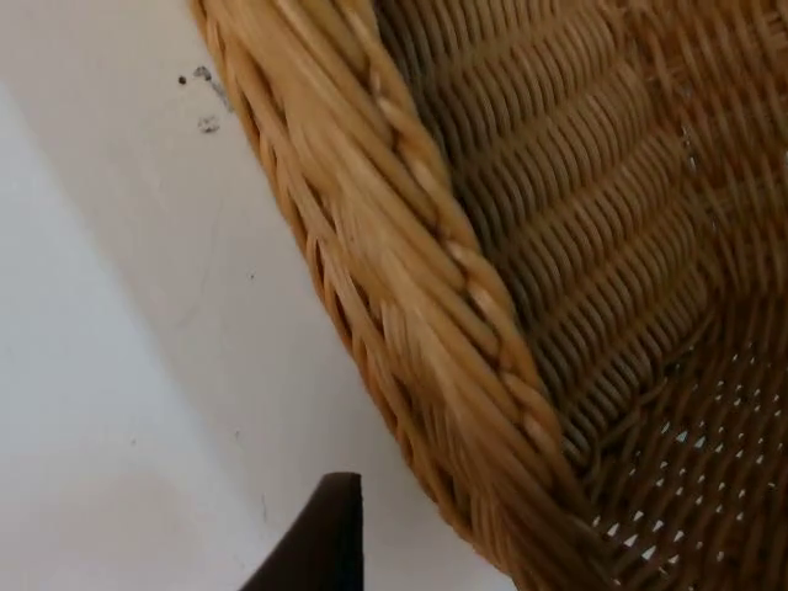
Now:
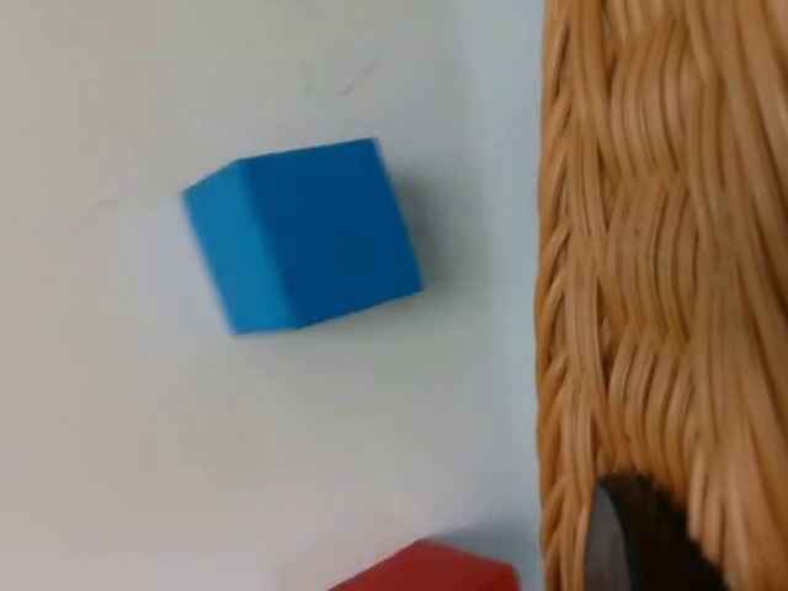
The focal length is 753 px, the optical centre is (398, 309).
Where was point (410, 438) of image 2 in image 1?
out of view
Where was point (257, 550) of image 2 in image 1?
out of view
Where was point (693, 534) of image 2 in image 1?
on the gripper
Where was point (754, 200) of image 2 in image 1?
moved
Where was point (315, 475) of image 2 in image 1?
out of view
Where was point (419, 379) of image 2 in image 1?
out of view
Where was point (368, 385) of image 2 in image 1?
out of view
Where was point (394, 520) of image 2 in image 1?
out of view
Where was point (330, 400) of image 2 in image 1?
out of view
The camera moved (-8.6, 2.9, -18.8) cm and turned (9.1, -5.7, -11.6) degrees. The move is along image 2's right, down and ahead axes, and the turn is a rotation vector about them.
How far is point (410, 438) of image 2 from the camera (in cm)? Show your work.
Match in image 1: out of view, so can't triangulate
Depth ≈ 30.3 cm
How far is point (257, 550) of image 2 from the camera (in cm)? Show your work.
Match in image 1: out of view, so can't triangulate
Depth ≈ 26.1 cm
